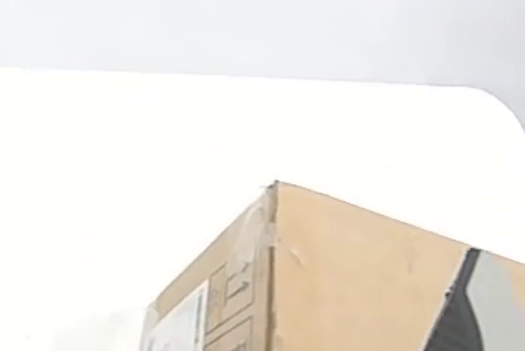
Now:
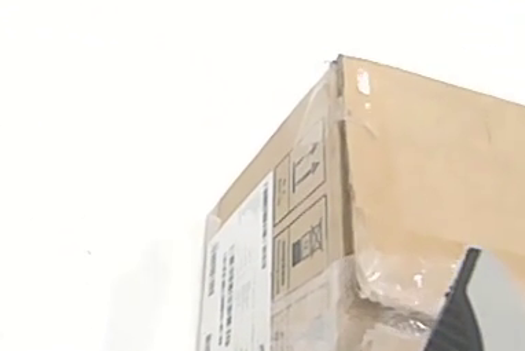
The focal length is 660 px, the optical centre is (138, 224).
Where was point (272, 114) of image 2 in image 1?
[218, 209]
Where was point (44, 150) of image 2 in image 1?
out of view
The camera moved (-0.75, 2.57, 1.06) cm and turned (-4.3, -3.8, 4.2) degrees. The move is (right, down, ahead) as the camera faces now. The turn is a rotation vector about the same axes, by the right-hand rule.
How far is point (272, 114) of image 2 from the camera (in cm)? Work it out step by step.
Same point in image 1: (218, 209)
Lens distortion: small
Without the rotation = (218, 209) rotated by (4.3, 3.8, -4.2) degrees = (260, 151)
Disparity in y = 151 - 114 = 37 px
Pixels from centre = 151 - 224 = -73 px
Depth = (focal length · move down - pixels from centre · move ahead) / disparity = (660 · 2.57 - (-73) · 1.06) / 37 = (1696.2 - (-77.38)) / 37 = 1773.58 / 37 = 47.9 cm
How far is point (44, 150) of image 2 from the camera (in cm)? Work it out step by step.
Same point in image 1: out of view, so can't triangulate
Depth by eye ≈ 41.4 cm
